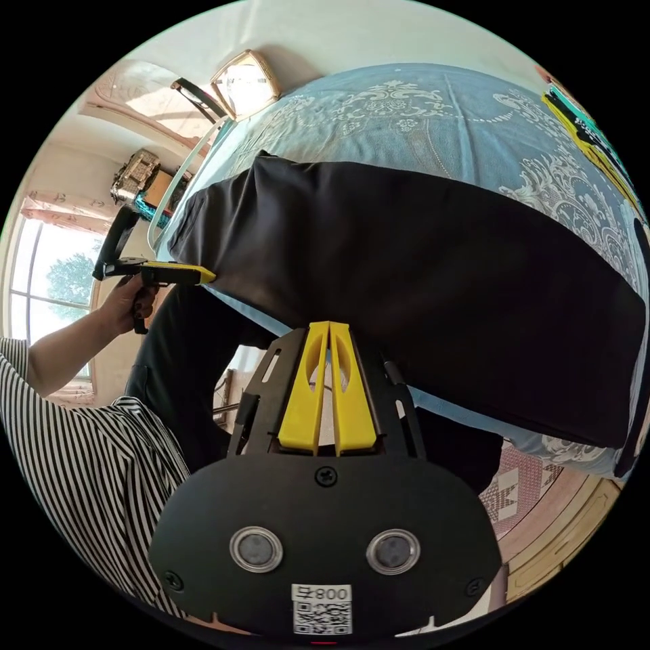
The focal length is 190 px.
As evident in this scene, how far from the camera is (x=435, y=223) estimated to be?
0.165 meters

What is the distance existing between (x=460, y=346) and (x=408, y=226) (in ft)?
0.448

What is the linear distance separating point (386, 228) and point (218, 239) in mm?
377

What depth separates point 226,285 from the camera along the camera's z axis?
326 mm

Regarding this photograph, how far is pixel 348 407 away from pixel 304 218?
0.850ft

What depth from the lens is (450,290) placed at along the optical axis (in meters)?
0.162

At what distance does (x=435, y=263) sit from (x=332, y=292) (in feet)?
0.389

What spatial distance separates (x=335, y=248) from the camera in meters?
0.221

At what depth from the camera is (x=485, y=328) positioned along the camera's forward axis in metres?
0.146

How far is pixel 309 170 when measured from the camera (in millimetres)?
245

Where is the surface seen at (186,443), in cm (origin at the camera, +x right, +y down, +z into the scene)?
(-27.7, 22.9, 27.9)

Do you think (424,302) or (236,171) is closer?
(424,302)

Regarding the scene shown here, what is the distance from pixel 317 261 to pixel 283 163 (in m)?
0.243

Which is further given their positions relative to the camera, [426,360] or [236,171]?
[236,171]

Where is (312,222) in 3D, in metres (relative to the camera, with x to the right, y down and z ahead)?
(-0.017, -0.146, 0.237)

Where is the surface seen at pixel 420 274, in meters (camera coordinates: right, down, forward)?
(0.097, -0.056, 0.176)

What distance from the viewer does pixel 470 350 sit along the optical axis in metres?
0.152

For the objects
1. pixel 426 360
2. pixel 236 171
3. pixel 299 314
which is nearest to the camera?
pixel 426 360

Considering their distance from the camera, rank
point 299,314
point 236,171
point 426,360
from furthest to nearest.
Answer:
1. point 236,171
2. point 299,314
3. point 426,360

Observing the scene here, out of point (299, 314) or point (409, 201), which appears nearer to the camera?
point (409, 201)

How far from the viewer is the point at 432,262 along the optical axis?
0.557 ft

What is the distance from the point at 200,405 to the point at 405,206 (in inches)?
20.21

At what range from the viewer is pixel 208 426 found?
1.153ft
